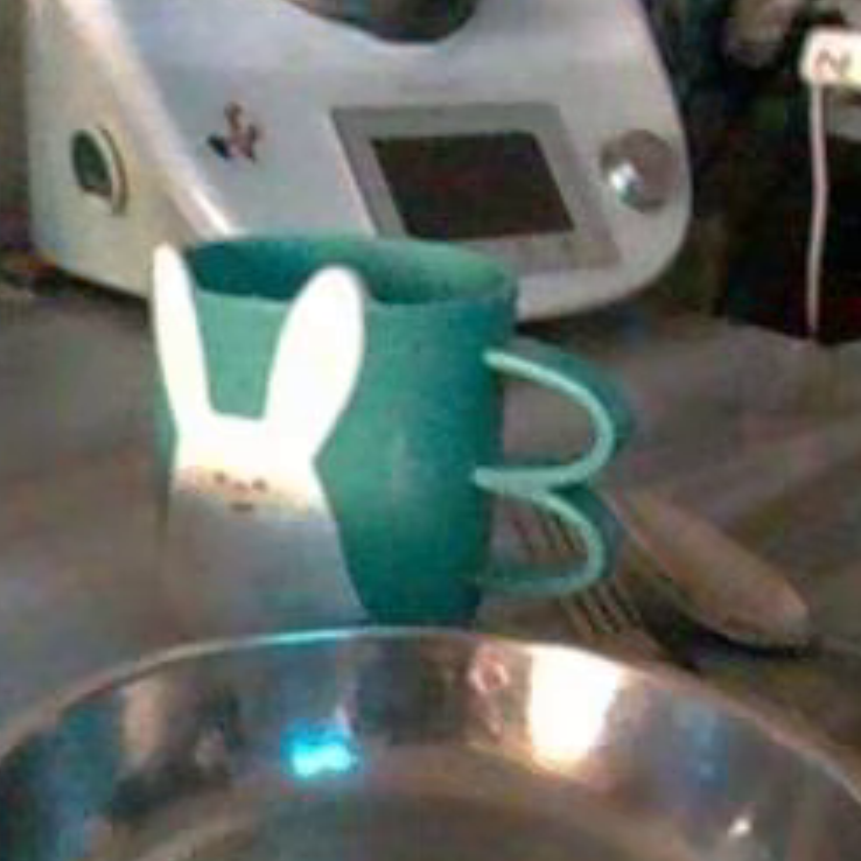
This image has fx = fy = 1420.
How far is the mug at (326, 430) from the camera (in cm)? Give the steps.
Actual span ≈ 9.9 cm
Edge pixels: (160, 437), (629, 418)
Span in the image = √((629 − 160)² + (437 − 418)²) = 469 px
Distance = focal length × actual span / span in the image = 1420 × 9.9 / 469 = 30.0 cm
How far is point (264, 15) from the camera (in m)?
0.583
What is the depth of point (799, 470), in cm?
48.7
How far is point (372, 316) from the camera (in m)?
0.279
